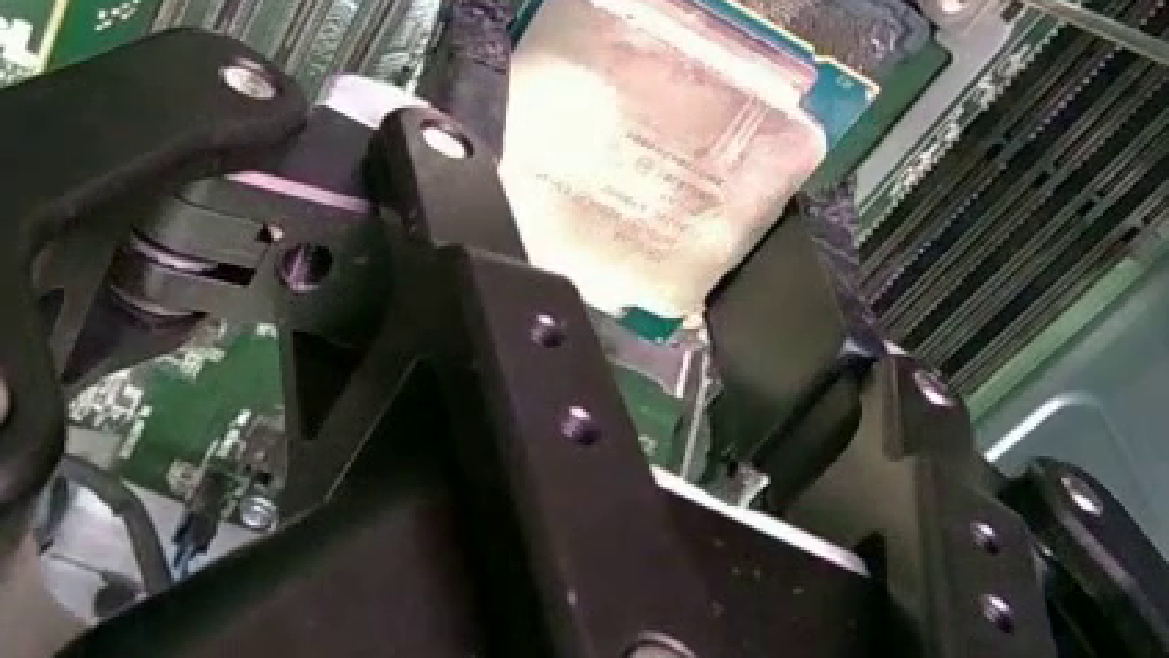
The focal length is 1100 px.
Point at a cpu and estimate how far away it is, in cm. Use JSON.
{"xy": [661, 147], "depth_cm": 14.4}
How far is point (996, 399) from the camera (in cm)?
20.8
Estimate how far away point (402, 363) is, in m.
0.09
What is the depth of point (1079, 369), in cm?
19.8
